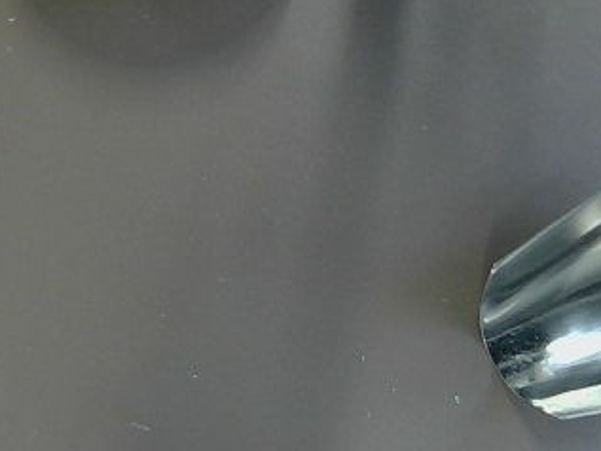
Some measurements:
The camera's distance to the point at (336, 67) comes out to 40.9 cm.
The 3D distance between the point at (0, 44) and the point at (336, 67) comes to 16.0 cm.
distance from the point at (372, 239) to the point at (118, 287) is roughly 11.7 cm
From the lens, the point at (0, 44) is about 42.4 cm away.
